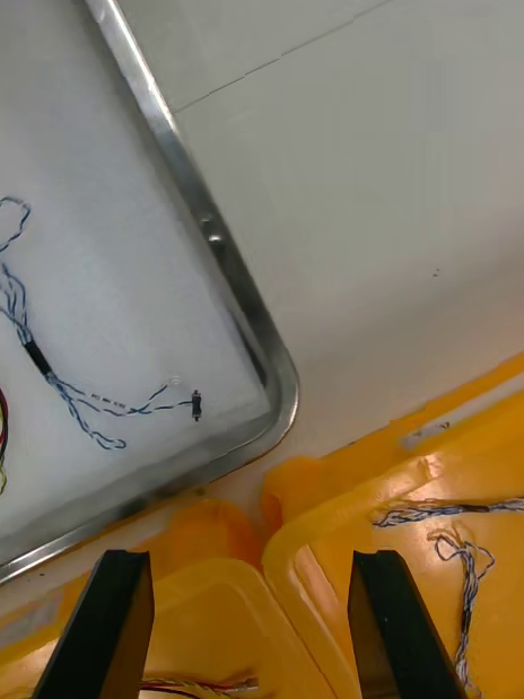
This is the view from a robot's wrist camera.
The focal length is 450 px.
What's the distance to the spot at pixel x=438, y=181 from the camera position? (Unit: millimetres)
Roughly 249 millimetres
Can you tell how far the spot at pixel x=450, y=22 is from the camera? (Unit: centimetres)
Roughly 23.1 centimetres
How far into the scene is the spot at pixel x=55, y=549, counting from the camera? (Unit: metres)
Roughly 0.239 metres
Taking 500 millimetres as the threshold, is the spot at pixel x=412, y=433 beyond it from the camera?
No
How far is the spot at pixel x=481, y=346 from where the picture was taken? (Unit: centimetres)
Roughly 27.5 centimetres
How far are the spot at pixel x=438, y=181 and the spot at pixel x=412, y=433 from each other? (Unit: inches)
Roughly 5.5 inches
